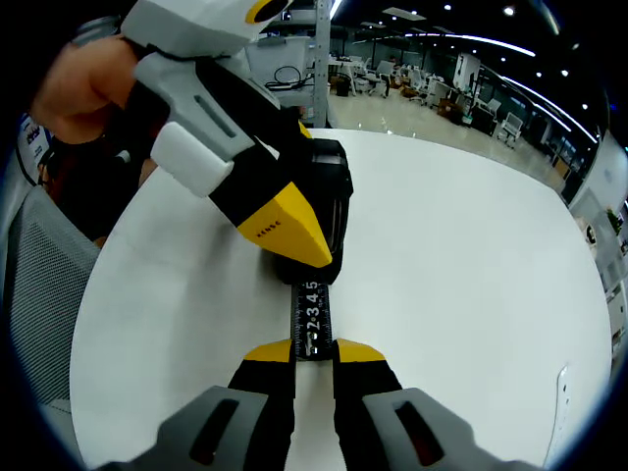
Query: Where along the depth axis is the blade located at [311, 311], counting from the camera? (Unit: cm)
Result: roughly 12.6cm
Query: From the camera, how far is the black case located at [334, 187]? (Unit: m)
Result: roughly 0.110m
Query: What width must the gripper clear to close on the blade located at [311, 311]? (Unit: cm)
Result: roughly 2.0cm
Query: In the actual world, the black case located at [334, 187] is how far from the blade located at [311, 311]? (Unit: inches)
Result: roughly 3.0in
